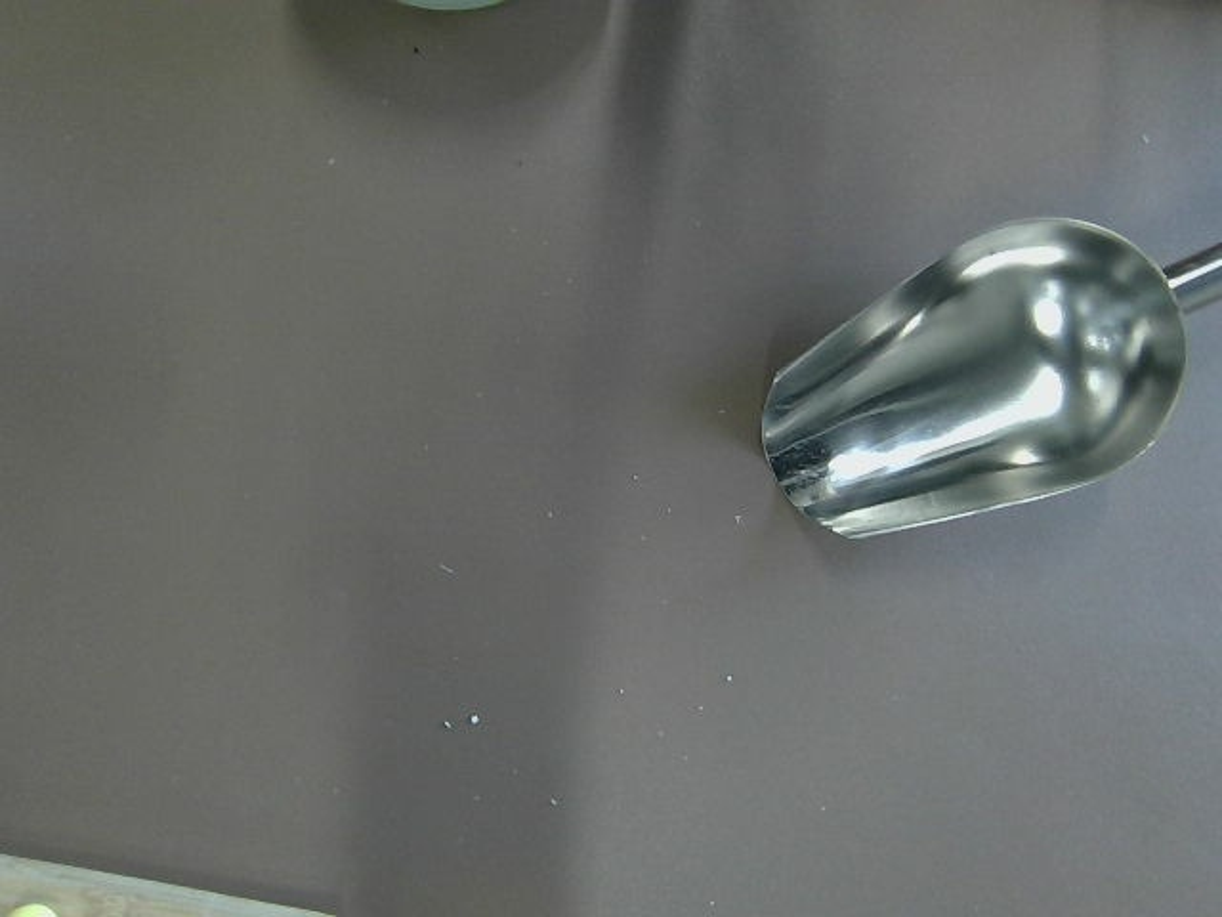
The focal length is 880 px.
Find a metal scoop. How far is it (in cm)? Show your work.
Location: (1016, 371)
Opposite edges: (964, 243), (1034, 498)
Apparent span = √((1034 - 964)² + (498 - 243)²) = 264 px
Real span ≈ 9.7 cm
Distance = focal length × real span / apparent span = 880 × 9.7 / 264 = 32.3 cm
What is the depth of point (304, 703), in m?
0.35
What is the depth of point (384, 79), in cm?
36.6
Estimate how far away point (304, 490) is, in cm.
35.7
